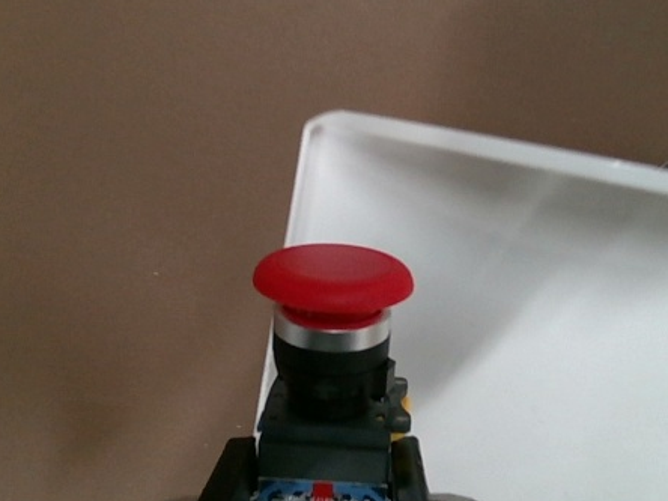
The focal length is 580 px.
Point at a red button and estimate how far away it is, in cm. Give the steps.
Position in the image: (334, 283)
Edge pixels: (256, 285), (412, 285)
Apparent size = 412 - 256 = 156 px
Actual size ≈ 3.7 cm
Depth = focal length × actual size / apparent size = 580 × 3.7 / 156 = 13.8 cm
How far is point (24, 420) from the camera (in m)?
0.36
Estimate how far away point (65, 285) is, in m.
0.34
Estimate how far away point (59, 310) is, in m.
0.35
